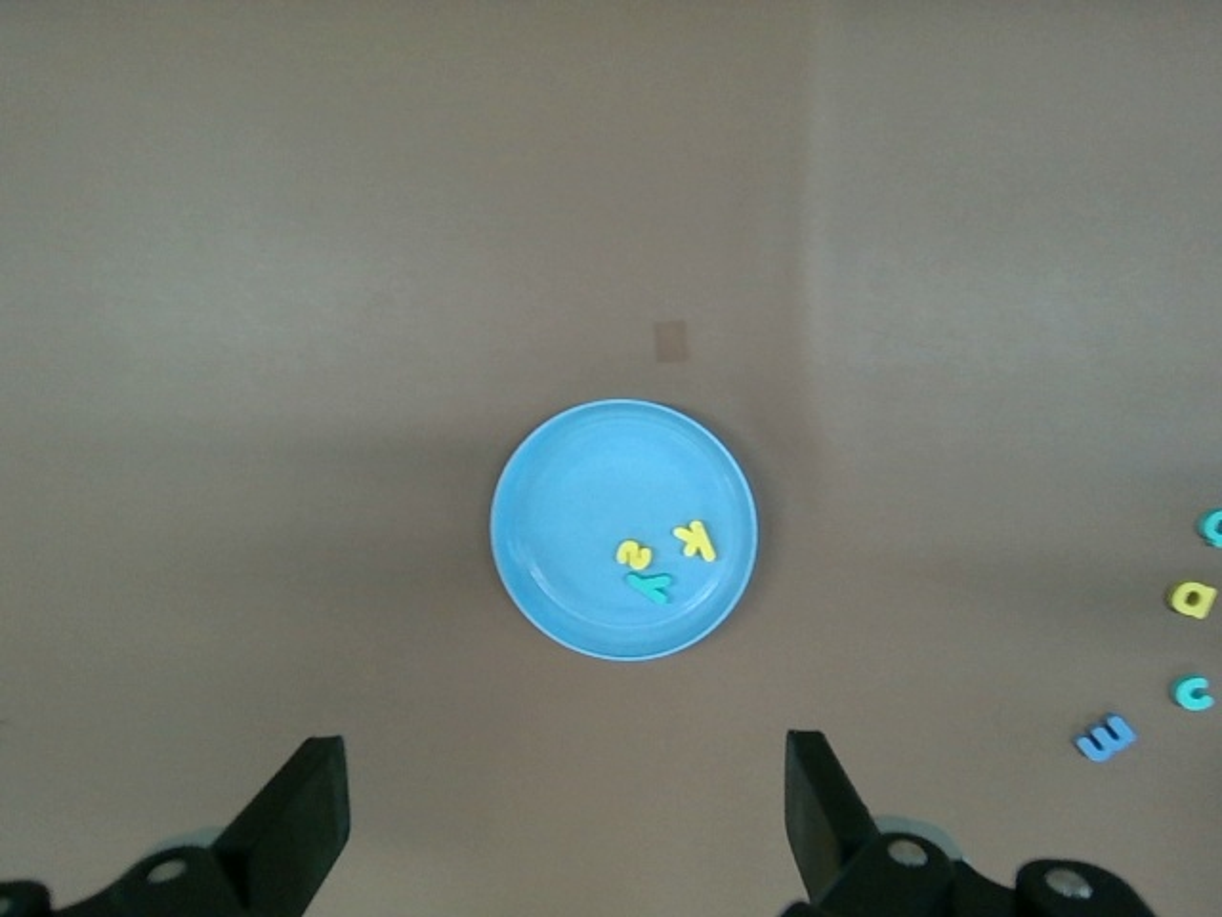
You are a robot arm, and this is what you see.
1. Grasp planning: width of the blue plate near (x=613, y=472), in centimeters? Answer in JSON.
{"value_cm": 19.8}
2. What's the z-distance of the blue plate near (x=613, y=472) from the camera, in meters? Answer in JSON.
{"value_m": 0.559}
